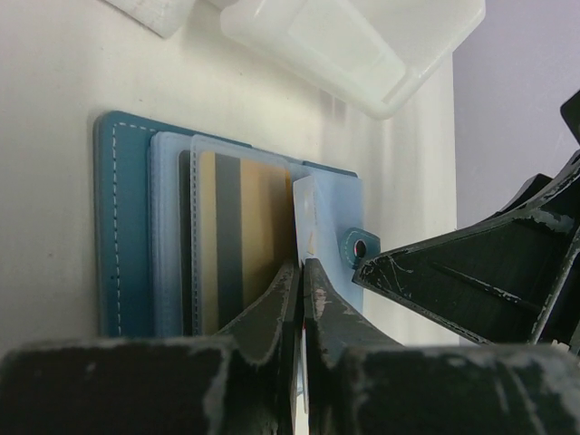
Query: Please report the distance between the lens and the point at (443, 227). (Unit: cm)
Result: Maybe 45.5 cm.
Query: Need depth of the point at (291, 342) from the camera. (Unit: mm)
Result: 75 mm from the camera.
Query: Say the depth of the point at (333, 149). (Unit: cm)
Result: I'd say 21.3 cm.
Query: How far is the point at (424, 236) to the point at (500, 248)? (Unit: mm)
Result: Best guess: 206 mm.
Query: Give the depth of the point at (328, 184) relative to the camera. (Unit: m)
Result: That's 0.185 m.
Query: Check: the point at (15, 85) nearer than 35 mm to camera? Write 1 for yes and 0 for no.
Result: 0
